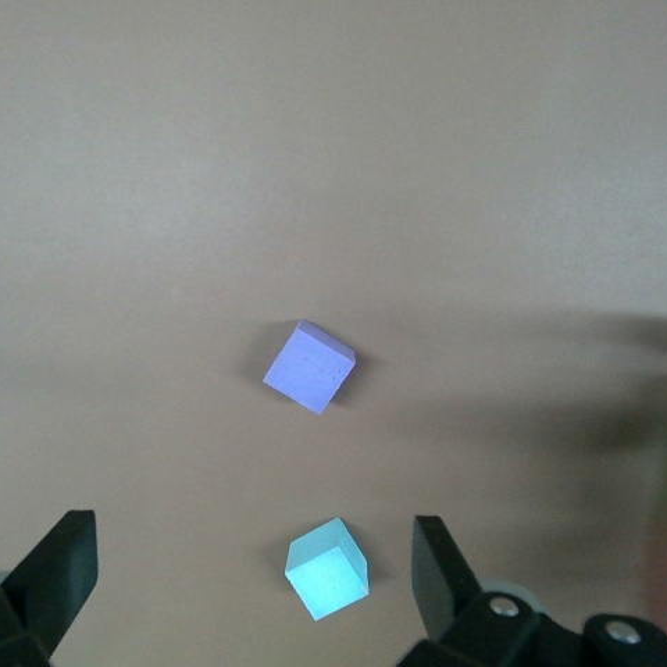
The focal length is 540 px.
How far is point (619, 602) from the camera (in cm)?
55.9
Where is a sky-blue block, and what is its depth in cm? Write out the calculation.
Position in the image: (327, 570)
Edges: (306, 533), (347, 605)
Apparent size = √((347 - 306)² + (605 - 533)²) = 83 px
Real size ≈ 7.9 cm
Depth = focal length × real size / apparent size = 540 × 7.9 / 83 = 51.4 cm
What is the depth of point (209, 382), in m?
0.559
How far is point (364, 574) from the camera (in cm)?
53.5
